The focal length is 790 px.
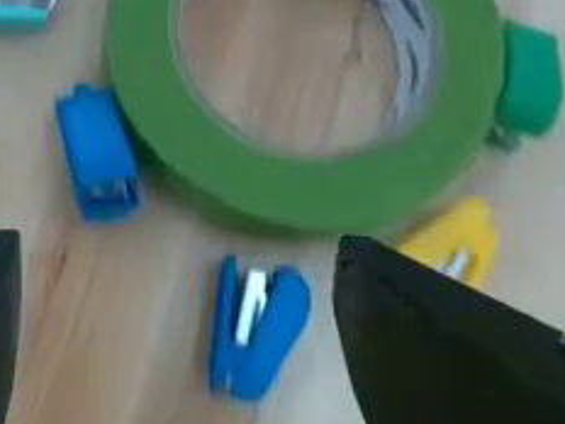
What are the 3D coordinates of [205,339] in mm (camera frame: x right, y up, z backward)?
(-23, -37, -238)

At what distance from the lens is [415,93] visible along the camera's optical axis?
0.250 meters

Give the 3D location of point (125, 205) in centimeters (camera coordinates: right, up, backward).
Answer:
(-4.6, 0.2, -22.7)

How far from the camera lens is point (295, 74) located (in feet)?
0.859

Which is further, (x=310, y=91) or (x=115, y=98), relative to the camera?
(x=310, y=91)

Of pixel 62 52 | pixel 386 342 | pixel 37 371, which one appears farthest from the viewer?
pixel 62 52

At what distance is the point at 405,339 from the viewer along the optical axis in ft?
0.301

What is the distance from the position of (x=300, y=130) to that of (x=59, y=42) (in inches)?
3.24

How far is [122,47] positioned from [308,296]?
88 mm

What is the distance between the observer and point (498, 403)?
7.7 centimetres

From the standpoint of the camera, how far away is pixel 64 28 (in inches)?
9.67

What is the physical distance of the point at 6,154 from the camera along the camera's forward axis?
0.233 m

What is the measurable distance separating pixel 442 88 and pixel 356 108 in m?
0.030

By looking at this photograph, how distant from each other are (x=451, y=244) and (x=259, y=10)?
0.095 metres

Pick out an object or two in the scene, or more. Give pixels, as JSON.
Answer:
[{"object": "green tape ring", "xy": [312, 42]}]

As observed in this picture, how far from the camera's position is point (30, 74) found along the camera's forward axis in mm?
240

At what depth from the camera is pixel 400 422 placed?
0.310ft

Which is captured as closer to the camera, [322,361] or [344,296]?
[344,296]
